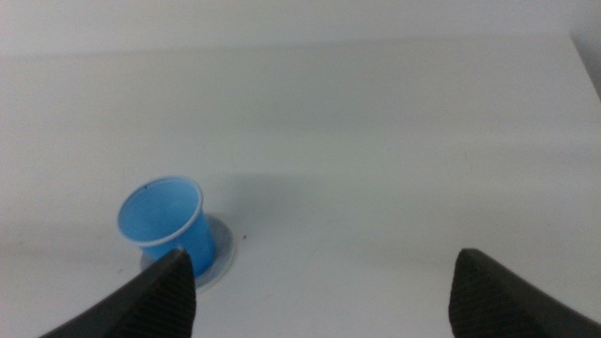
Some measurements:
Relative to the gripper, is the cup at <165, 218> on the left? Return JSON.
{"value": true}

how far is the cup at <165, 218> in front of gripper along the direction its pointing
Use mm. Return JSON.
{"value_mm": 237}

